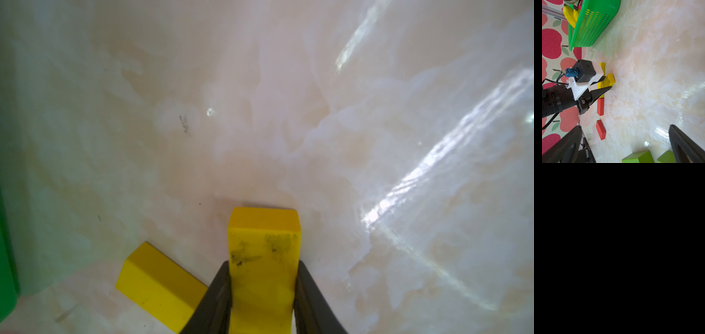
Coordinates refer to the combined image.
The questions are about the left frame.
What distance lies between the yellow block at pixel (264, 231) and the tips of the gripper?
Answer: Approximately 1.2 in.
